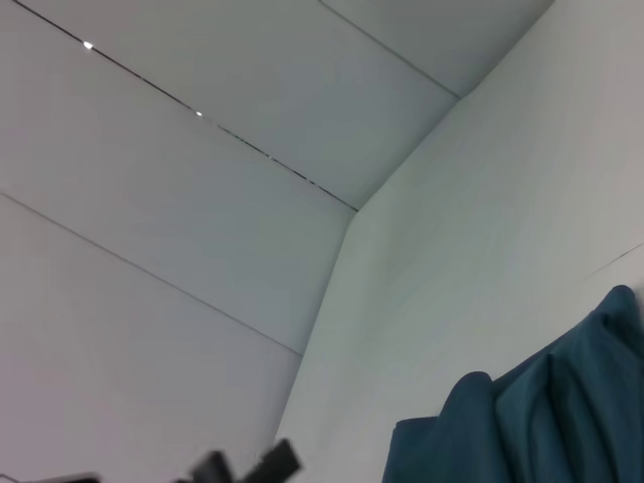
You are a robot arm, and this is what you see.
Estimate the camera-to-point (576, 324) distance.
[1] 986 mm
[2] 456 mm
2
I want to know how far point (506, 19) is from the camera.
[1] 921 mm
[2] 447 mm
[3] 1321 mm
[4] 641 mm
1
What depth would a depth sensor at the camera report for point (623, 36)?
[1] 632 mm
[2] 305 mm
1
